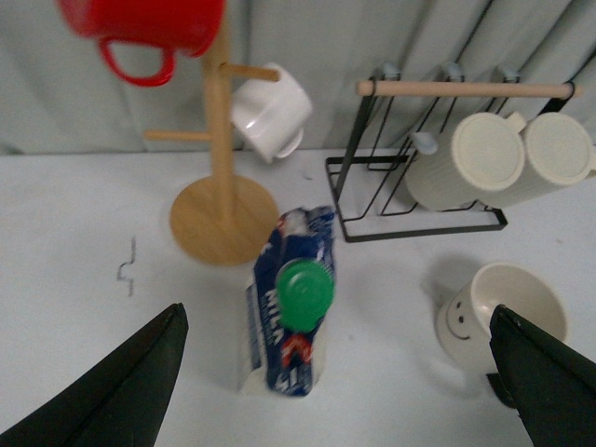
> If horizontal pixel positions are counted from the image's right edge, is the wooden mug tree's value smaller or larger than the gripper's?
larger
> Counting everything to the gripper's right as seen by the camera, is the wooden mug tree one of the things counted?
no
